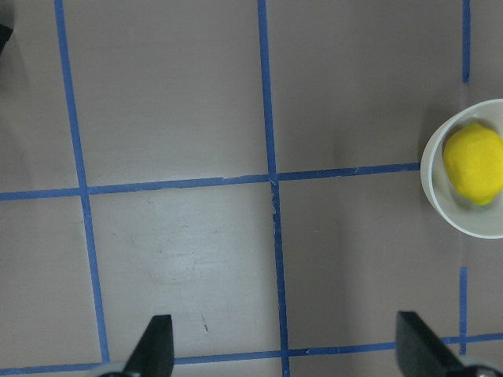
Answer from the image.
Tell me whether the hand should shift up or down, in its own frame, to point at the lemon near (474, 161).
Up.
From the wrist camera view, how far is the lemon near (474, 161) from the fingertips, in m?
~0.346 m.
